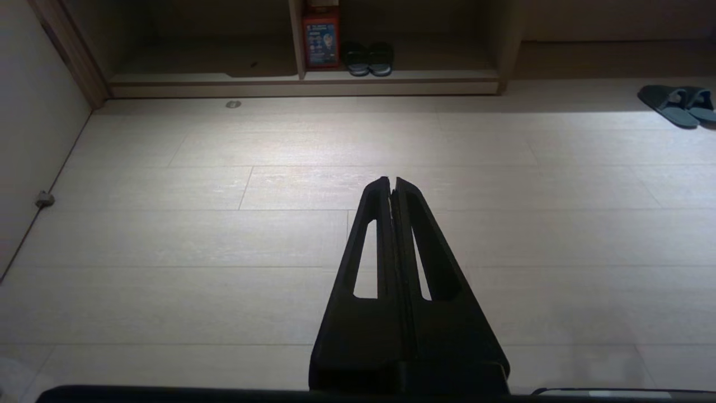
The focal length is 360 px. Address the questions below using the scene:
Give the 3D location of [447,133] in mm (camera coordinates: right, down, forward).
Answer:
(315, -251, 1304)

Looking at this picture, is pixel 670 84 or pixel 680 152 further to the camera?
pixel 670 84

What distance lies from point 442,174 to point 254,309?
681 millimetres

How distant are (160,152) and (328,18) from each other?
2.576 feet

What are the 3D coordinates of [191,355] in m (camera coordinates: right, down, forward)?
(-0.354, 0.320, 0.758)

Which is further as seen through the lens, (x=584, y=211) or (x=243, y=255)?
(x=584, y=211)

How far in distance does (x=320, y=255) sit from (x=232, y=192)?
367 millimetres

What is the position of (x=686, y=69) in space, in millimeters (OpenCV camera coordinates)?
(1454, -596, 1609)

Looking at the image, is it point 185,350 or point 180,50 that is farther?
point 180,50

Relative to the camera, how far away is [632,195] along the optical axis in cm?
106.9

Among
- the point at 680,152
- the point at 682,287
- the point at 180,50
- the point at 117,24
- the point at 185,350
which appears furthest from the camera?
the point at 180,50

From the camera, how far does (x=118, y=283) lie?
0.885 meters

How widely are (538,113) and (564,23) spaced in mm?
729

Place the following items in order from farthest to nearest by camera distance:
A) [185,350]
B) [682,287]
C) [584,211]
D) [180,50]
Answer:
[180,50] > [584,211] > [682,287] > [185,350]

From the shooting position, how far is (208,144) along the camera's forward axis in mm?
1267

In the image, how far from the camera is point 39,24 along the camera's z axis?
120.4 cm

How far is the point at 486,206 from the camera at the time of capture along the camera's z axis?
1.046 m

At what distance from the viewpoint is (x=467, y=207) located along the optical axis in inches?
41.07

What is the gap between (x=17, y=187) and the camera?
1006 mm

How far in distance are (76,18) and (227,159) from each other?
0.782m

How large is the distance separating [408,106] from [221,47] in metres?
0.920

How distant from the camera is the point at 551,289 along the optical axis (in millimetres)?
848

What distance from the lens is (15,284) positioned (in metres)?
0.894
